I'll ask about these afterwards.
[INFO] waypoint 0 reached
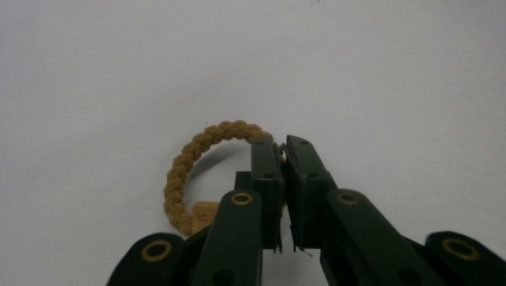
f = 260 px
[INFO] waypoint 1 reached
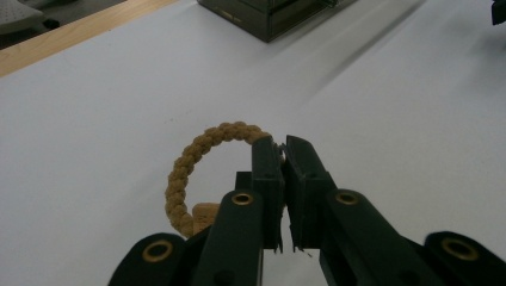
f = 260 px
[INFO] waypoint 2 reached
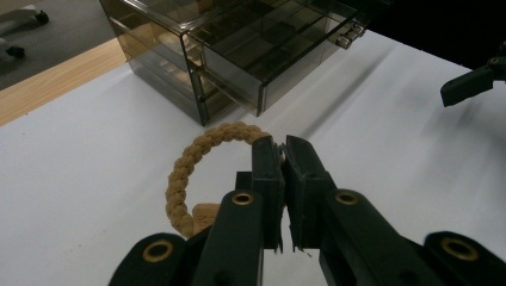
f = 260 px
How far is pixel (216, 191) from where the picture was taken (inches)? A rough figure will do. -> 9
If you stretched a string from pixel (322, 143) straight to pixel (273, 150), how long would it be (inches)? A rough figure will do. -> 7
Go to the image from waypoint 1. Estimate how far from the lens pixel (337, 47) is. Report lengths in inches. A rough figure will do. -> 12
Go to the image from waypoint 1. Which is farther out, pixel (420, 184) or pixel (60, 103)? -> pixel (60, 103)
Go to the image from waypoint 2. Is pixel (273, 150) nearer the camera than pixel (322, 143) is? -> yes
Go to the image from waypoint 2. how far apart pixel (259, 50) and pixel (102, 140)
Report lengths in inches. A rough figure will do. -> 7
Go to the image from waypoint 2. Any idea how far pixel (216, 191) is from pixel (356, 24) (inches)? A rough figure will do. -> 7
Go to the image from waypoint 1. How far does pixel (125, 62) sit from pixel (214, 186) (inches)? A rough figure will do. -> 7
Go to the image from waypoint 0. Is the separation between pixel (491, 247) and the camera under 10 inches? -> yes
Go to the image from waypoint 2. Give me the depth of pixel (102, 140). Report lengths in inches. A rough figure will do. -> 10
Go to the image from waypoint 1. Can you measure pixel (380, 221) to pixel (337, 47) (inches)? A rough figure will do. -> 11
